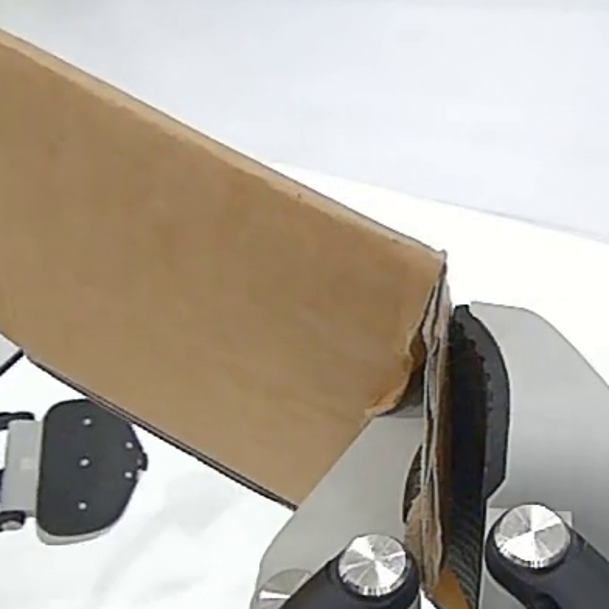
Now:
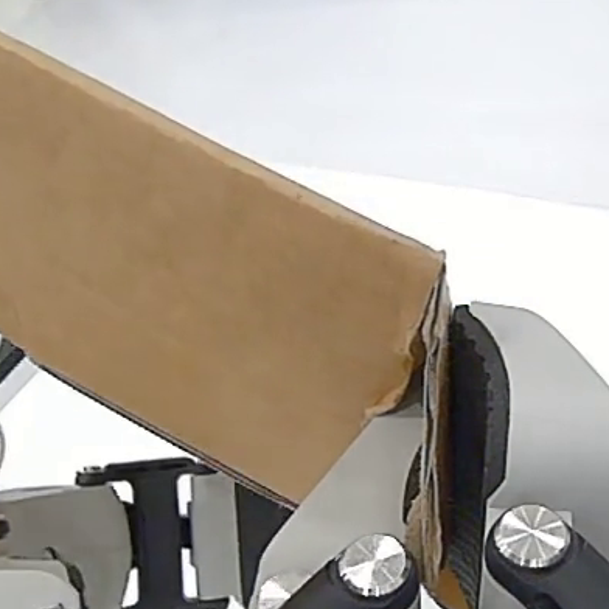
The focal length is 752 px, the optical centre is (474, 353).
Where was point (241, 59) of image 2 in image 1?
[233, 46]
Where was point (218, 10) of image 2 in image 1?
out of view
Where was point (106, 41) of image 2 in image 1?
[96, 12]
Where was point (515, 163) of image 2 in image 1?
[503, 178]
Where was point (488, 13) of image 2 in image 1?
[488, 25]
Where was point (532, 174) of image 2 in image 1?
[520, 191]
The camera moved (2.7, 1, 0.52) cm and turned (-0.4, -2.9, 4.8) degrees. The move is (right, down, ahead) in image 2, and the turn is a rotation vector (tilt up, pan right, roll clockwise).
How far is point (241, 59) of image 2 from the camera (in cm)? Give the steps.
In image 1: (233, 46)
Lens distortion: small
Without the rotation = (233, 46) rotated by (0.4, 2.9, -4.8) degrees = (249, 64)
Disparity in x = 249 - 241 = 8 px, too small to triangulate
Estimated depth ≈ 253.1 cm
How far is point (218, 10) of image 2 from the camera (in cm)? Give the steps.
In image 1: out of view, so can't triangulate
Estimated depth ≈ 293.3 cm
